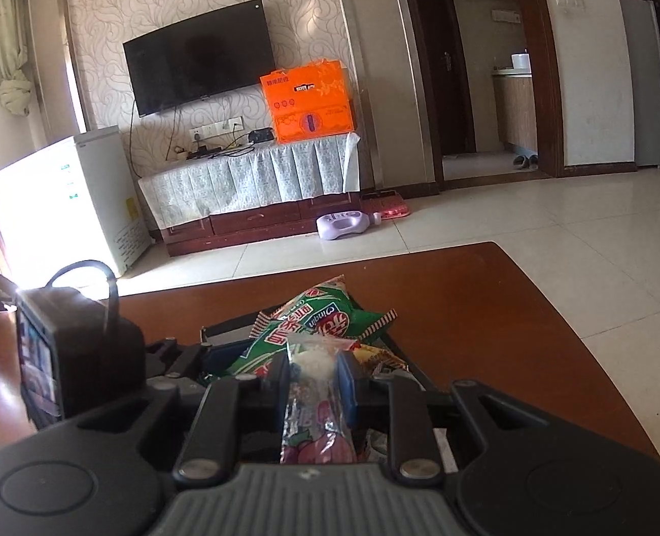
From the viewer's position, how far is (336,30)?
76.04 inches

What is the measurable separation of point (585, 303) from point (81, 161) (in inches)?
91.91

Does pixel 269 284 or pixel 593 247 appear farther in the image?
pixel 593 247

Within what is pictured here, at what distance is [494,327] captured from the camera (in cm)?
38.2

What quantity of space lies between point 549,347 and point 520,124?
319.7 cm

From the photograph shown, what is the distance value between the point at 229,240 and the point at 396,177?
110.5 cm

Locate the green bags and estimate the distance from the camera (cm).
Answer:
(320,321), 32.4 cm

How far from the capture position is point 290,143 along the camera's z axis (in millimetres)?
1828

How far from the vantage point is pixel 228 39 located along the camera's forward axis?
185.7 centimetres

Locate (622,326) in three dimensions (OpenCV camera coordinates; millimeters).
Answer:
(920, 182, 903)

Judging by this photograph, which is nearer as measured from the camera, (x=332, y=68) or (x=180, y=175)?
(x=332, y=68)

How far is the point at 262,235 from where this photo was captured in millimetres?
2065

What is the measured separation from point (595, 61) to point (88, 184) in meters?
3.42

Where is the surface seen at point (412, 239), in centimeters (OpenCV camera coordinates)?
(39.4, -13.8, 176.0)

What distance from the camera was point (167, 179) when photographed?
189.3 cm

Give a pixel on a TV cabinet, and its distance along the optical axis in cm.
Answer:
(249, 184), 192.1 cm

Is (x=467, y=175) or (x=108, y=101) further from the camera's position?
(x=467, y=175)

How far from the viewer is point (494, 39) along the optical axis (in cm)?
291.4

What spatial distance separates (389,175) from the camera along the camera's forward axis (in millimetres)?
2301

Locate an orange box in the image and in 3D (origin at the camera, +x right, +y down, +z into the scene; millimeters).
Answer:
(310, 103), at (-89, -812, 1732)
